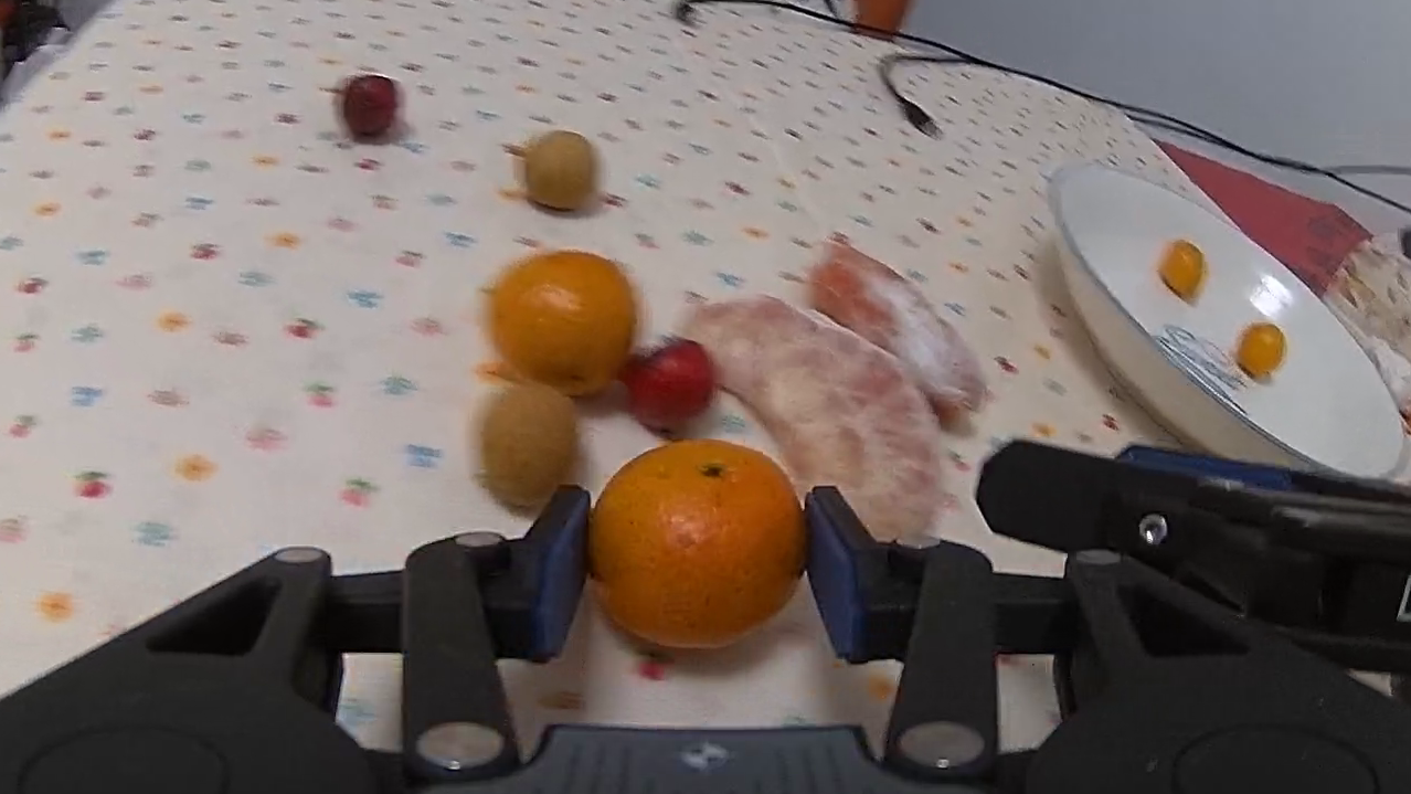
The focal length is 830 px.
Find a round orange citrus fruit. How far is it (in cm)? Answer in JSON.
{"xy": [697, 540], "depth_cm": 13.6}
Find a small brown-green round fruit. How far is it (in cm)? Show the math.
Position in the image: (531, 441)
Edges: (477, 450), (579, 450)
Size in pixels = 579 - 477 = 102 px
Actual size: about 2.2 cm
Depth = focal length * actual size / size in pixels = 830 * 2.2 / 102 = 17.9 cm
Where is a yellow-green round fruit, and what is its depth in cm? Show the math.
Position in the image: (562, 170)
Edges: (552, 131), (567, 213)
Size in pixels = sqrt((567 - 552)^2 + (213 - 131)^2) = 83 px
Actual size: about 2.8 cm
Depth = focal length * actual size / size in pixels = 830 * 2.8 / 83 = 28.0 cm
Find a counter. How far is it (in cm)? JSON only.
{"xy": [159, 281], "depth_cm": 19.3}
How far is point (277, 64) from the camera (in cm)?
30.2
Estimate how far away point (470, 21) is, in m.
0.384
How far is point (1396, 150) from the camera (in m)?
0.713
